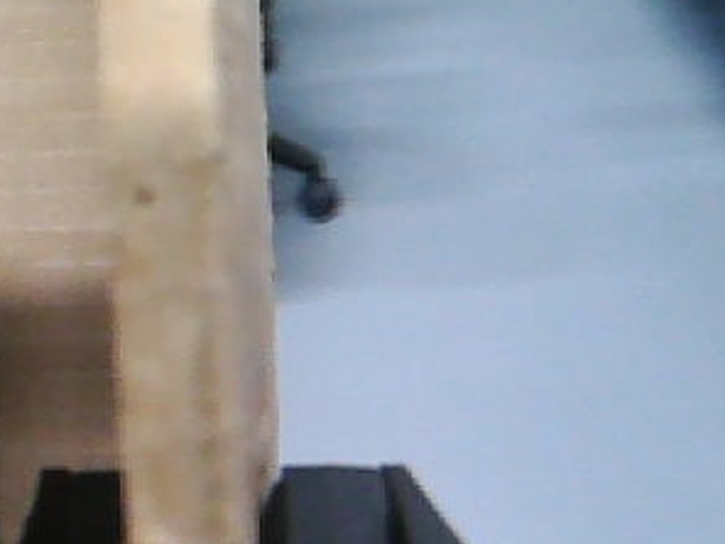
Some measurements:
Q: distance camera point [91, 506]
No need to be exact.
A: 0.10m
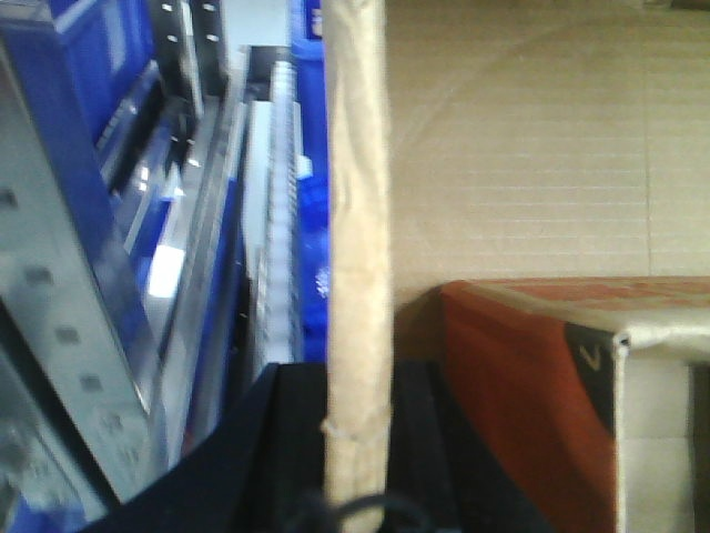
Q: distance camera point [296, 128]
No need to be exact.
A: 0.79m
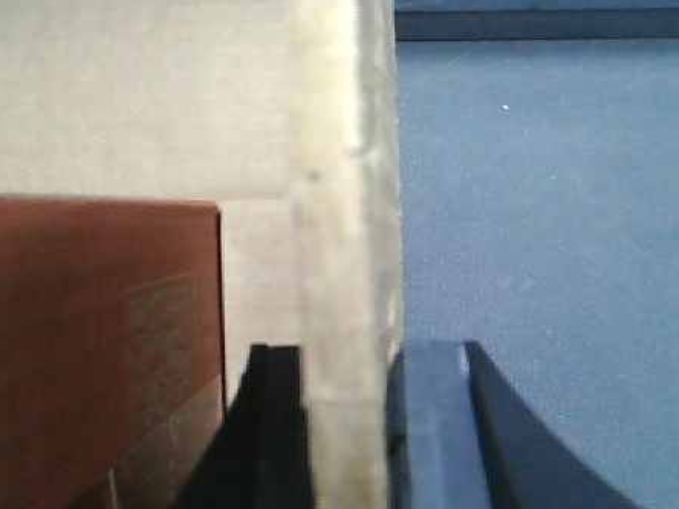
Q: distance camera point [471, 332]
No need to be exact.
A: 0.56m
